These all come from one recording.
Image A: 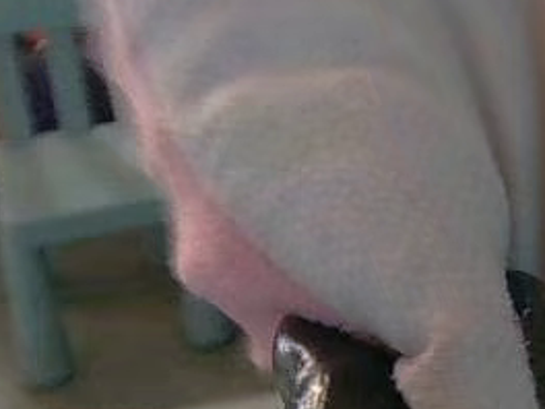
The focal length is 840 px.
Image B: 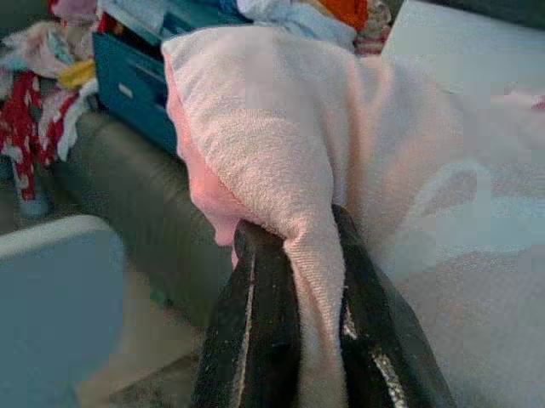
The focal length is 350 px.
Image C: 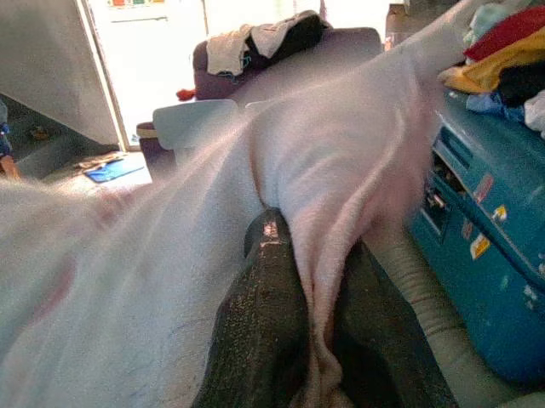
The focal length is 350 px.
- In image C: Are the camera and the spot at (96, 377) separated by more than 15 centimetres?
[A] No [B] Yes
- A
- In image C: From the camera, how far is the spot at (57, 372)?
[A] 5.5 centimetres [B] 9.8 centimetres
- B
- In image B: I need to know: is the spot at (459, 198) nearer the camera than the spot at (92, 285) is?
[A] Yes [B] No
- A
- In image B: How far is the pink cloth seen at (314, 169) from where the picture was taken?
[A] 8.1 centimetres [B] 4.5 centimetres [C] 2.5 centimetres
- A
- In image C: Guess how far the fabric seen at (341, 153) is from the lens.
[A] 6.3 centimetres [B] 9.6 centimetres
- B
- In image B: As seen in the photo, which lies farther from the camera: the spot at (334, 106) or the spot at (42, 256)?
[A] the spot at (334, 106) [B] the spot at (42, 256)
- B
